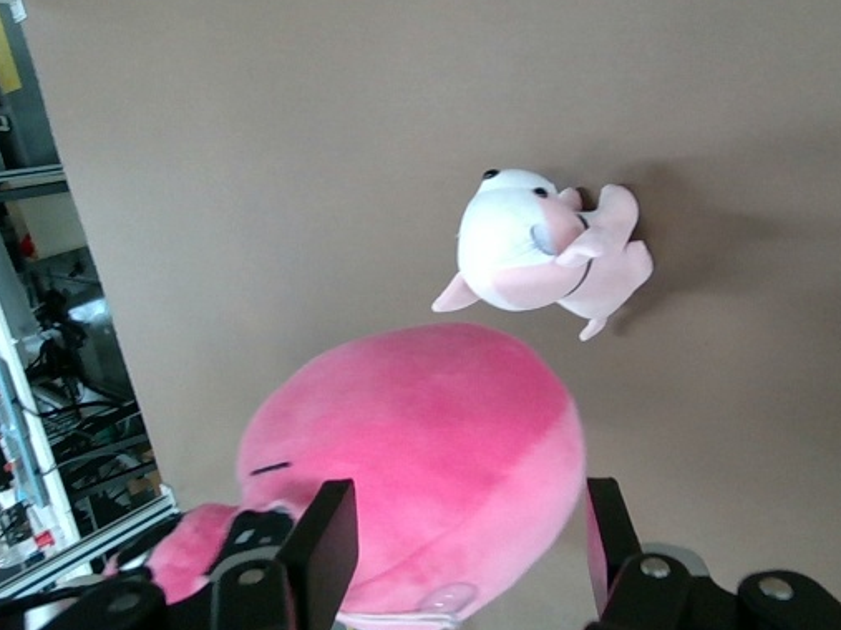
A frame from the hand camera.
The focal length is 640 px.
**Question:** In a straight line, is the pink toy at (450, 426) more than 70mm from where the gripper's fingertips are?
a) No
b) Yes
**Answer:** a) No

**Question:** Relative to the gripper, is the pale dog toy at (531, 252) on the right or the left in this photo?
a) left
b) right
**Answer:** b) right

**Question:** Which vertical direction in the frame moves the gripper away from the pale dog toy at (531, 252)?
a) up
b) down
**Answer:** b) down

